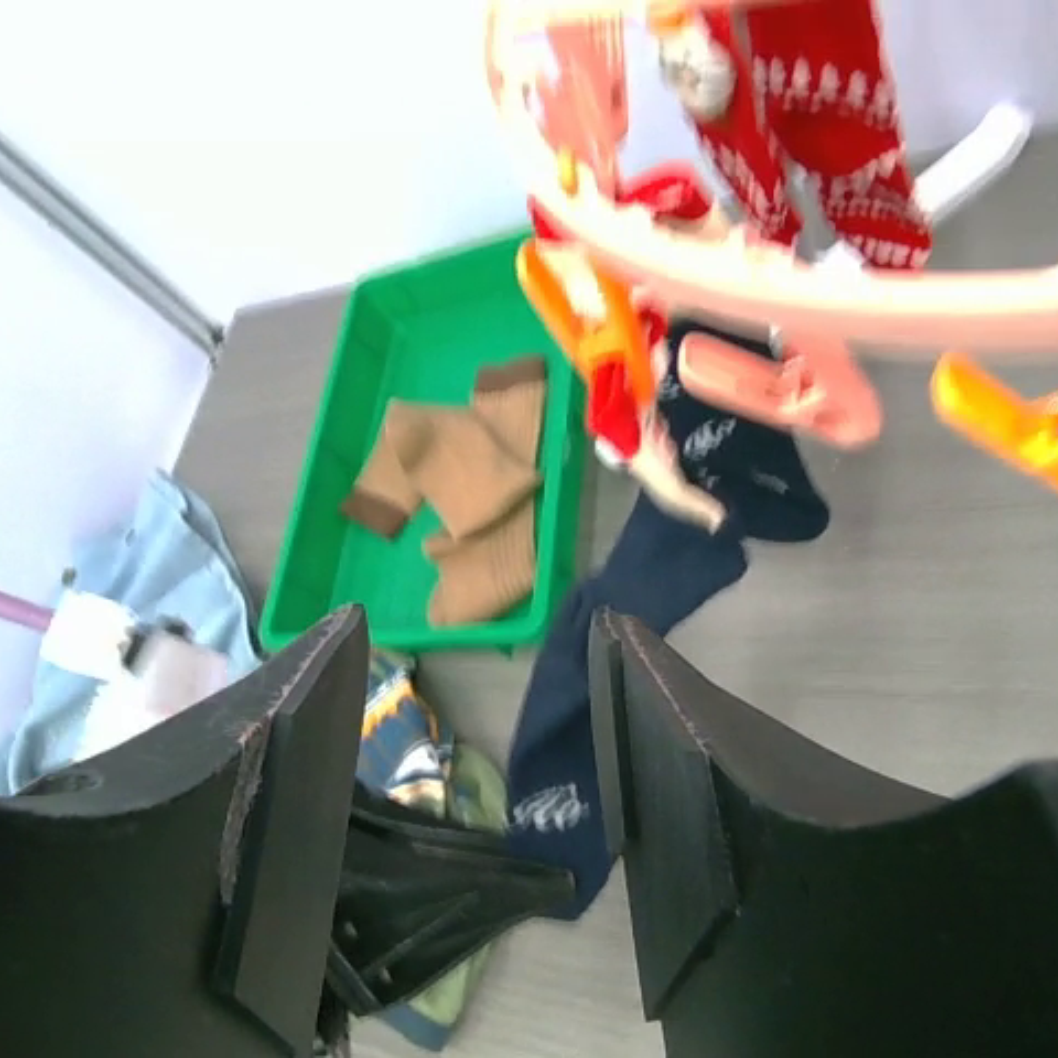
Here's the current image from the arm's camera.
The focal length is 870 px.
To grasp the tan sock at pixel (455, 461), what opening width is needed?
A. 123mm
B. 74mm
B.
Let me know the depth of the green tray.
A. 554mm
B. 821mm
B.
If you measured straight from the tan sock at pixel (455, 461) to the navy sock at pixel (664, 567) with a ruler, what would you get?
A. 405mm
B. 195mm
C. 94mm
A.
